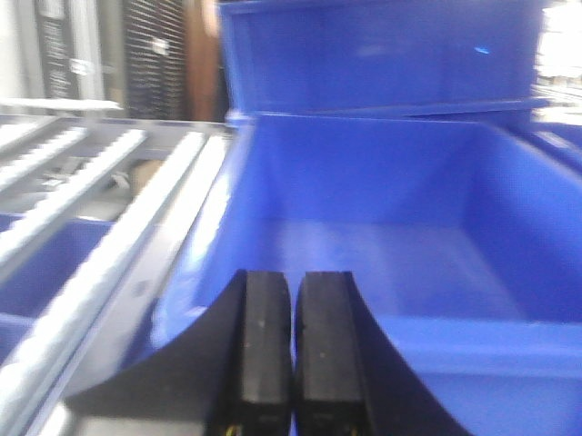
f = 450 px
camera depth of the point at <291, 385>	8 cm.
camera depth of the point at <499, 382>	25 cm.
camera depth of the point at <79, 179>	84 cm.
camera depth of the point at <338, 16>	62 cm.
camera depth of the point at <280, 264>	59 cm.
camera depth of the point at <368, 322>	10 cm.
